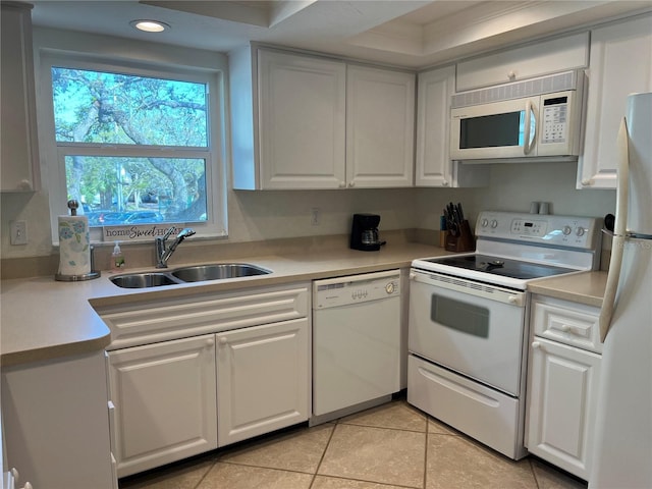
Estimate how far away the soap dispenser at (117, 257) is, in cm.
252.3
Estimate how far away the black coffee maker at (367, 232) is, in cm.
323.0
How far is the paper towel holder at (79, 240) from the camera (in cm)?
228.5
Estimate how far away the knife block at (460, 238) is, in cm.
322.5
